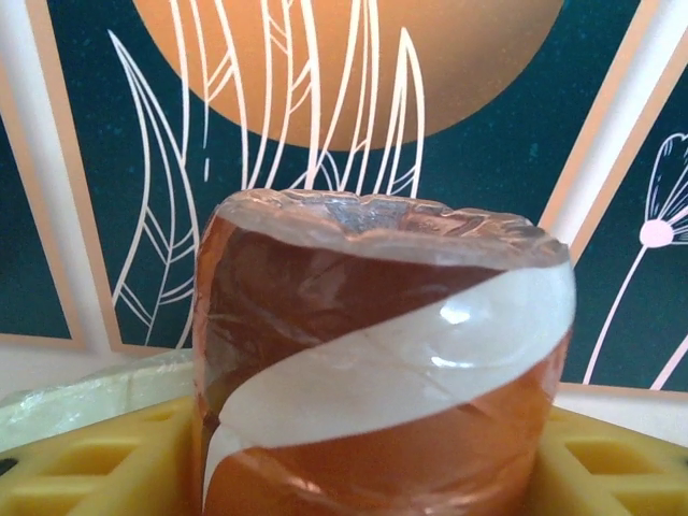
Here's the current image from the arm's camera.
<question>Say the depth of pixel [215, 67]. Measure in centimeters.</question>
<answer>around 23.8 cm</answer>
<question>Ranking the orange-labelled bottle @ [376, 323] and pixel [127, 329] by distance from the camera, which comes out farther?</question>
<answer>pixel [127, 329]</answer>
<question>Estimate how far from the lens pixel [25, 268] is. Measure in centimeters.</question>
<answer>around 31.6 cm</answer>
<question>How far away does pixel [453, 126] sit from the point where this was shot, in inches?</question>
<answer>around 10.2 in</answer>
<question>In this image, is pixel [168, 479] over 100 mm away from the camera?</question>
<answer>no</answer>
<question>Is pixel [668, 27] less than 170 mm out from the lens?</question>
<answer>no</answer>
